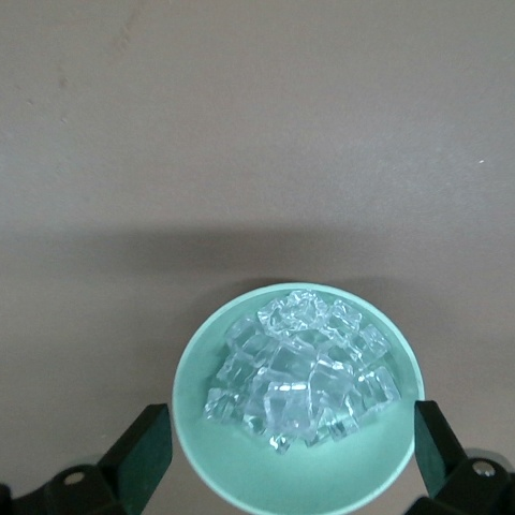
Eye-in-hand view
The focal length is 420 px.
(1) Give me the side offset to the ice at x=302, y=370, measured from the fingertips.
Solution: 0.001 m to the right.
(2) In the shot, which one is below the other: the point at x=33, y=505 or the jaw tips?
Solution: The point at x=33, y=505.
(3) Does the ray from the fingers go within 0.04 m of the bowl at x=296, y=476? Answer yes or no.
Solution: No.
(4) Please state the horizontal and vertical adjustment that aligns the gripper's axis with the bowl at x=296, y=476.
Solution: 0.002 m to the left, 0.076 m down.
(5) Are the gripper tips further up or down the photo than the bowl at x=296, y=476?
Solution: Up.
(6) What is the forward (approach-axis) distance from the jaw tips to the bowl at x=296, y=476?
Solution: About 0.069 m.
